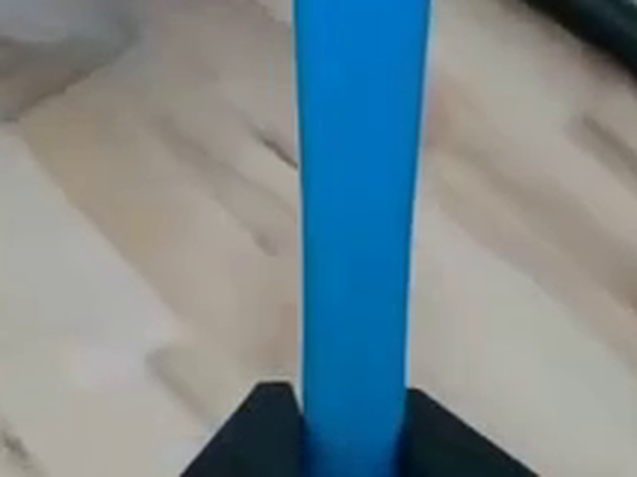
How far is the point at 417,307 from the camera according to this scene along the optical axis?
0.36 metres

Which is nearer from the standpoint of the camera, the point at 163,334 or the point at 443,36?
the point at 163,334

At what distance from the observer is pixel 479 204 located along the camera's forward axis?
387mm

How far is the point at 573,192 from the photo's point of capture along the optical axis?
39.3cm

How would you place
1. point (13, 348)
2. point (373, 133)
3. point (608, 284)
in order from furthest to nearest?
point (608, 284), point (13, 348), point (373, 133)

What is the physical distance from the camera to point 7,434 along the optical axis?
0.32 m

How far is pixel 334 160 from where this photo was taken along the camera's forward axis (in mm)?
82

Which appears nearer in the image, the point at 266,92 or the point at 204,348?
the point at 204,348

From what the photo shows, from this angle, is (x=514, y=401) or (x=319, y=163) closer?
(x=319, y=163)

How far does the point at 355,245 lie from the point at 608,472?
0.27 meters

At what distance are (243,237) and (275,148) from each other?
0.05 meters

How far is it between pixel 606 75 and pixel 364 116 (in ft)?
1.24

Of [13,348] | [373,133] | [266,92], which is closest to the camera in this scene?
[373,133]

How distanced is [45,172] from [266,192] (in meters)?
0.09

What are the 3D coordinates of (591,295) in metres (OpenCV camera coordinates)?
(0.101, 0.022, 0.366)

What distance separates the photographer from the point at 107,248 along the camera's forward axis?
0.36 m

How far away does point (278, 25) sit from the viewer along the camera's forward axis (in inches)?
17.31

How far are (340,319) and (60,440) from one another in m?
0.26

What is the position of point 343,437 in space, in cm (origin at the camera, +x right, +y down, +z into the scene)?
(0.2, 1.9, 9.0)

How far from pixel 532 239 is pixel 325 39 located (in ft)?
1.02

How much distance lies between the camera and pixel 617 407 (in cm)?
34.0

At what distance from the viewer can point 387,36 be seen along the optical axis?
0.08m

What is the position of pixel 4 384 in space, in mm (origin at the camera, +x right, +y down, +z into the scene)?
(-110, 51, 327)
